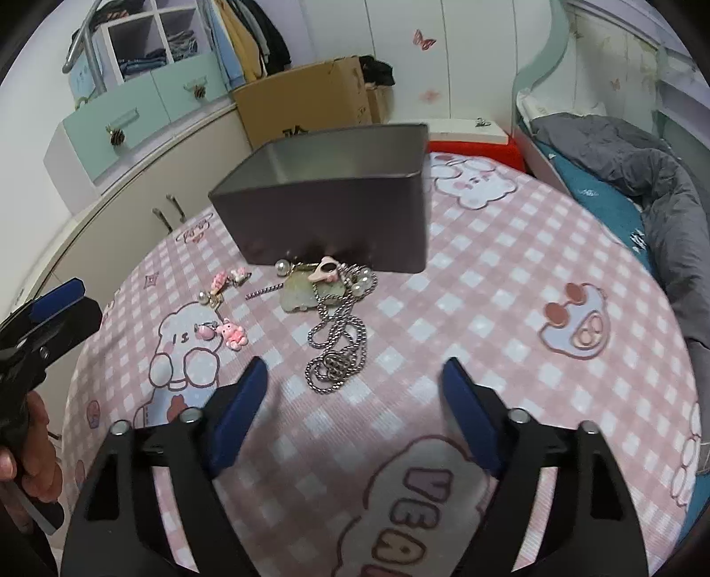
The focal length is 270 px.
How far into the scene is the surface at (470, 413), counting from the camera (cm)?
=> ~8.2 cm
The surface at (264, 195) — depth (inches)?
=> ~5.9 in
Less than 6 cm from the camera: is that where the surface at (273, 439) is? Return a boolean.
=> false
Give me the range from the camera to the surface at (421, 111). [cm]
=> ~130.5 cm
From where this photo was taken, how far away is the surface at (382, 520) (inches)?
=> ~3.4 in
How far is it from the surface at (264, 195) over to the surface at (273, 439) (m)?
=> ~0.136 m
